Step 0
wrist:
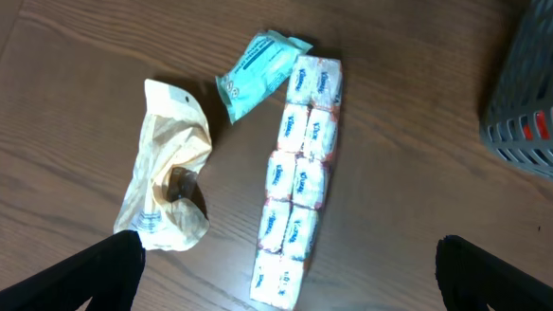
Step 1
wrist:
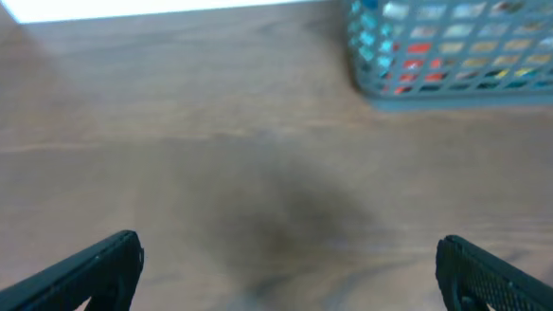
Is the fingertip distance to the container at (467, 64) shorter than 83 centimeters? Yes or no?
yes
